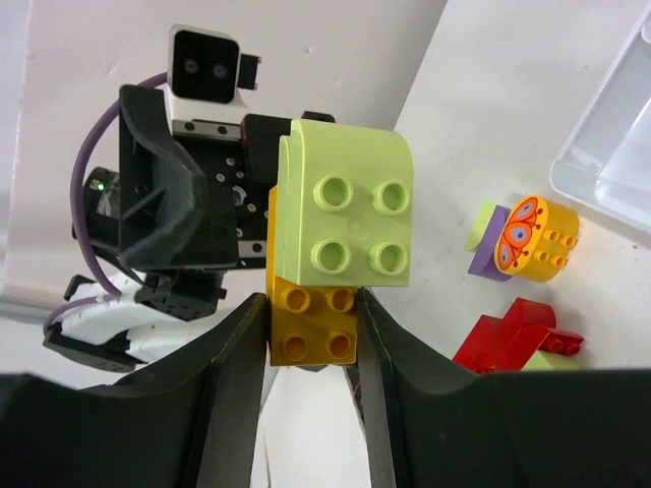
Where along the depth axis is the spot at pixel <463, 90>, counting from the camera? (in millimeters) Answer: 487
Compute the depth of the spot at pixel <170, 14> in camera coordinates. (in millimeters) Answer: 583
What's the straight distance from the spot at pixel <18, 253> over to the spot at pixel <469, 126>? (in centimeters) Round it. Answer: 75
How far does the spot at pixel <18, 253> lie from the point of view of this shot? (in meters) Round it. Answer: 0.69
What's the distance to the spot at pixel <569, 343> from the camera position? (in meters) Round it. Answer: 0.26
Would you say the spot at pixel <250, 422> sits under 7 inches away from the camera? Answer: yes
